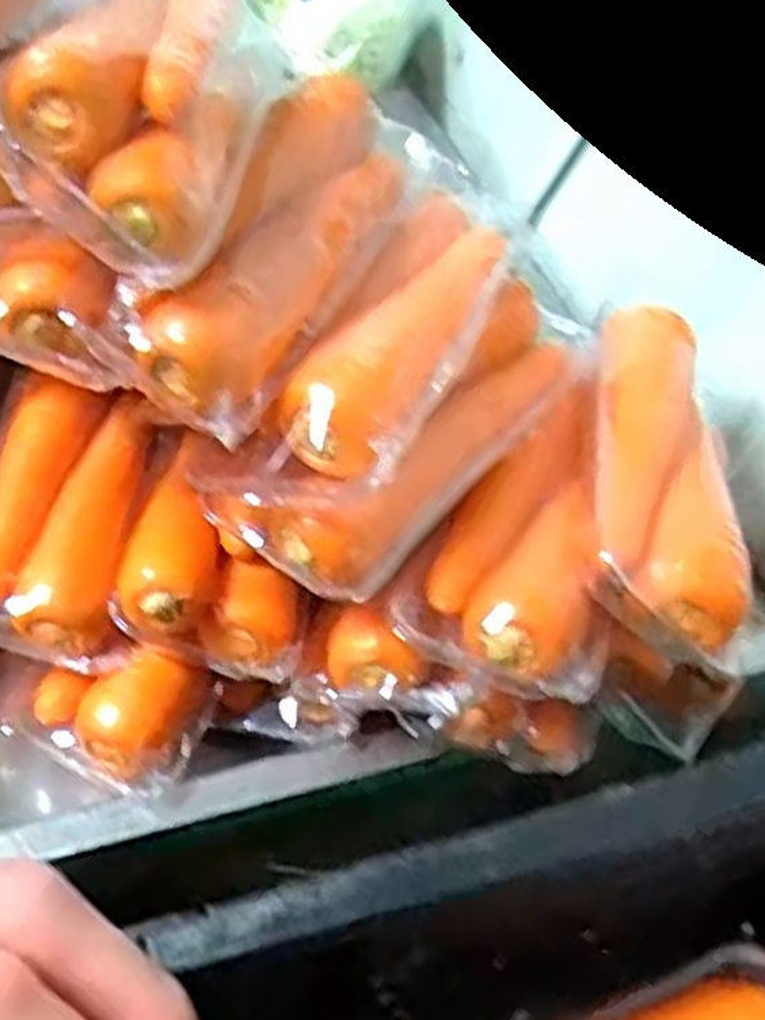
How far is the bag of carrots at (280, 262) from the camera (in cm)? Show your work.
Endpoints: (373, 103), (155, 406)
Actual size ≈ 16.8 cm
Size in pixels = sqrt((373 - 155)^2 + (406 - 103)^2) = 373 px
Focal length ≈ 1050 px
Depth = focal length * actual size / size in pixels = 1050 * 16.8 / 373 = 47.3 cm
